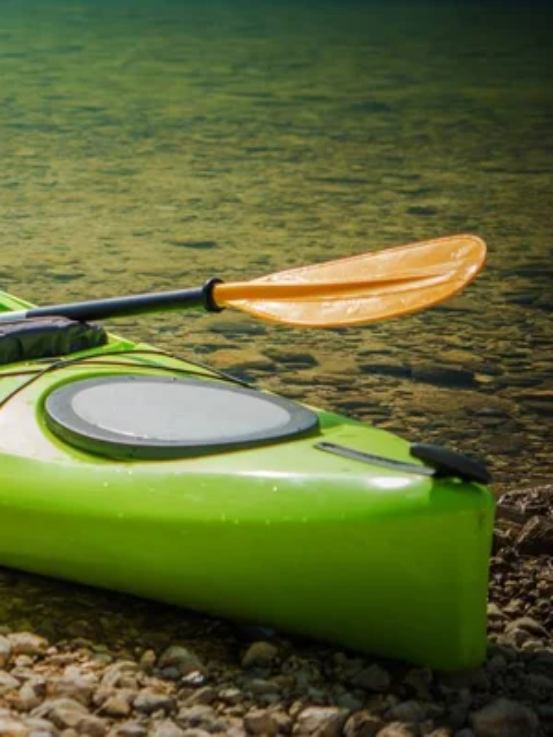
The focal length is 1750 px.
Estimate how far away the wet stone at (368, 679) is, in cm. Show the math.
Endpoints: (351, 675), (390, 683)
True span ≈ 6.8 cm
Span in pixels = √((390 − 351)² + (683 − 675)²) = 40 px
Distance = focal length × true span ÷ span in pixels = 1750 × 6.8 ÷ 40 = 297.5 cm
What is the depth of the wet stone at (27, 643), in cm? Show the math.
Endpoints: (8, 642), (48, 644)
True span ≈ 7.3 cm
Span in pixels = √((48 − 8)² + (644 − 642)²) = 40 px
Distance = focal length × true span ÷ span in pixels = 1750 × 7.3 ÷ 40 = 319.4 cm
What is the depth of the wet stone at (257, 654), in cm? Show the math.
Endpoints: (242, 655), (278, 655)
True span ≈ 6.4 cm
Span in pixels = 278 − 242 = 36 px
Distance = focal length × true span ÷ span in pixels = 1750 × 6.4 ÷ 36 = 311.1 cm
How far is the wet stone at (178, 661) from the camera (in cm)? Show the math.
Endpoints: (157, 664), (203, 664)
True span ≈ 8.3 cm
Span in pixels = 203 − 157 = 46 px
Distance = focal length × true span ÷ span in pixels = 1750 × 8.3 ÷ 46 = 315.8 cm
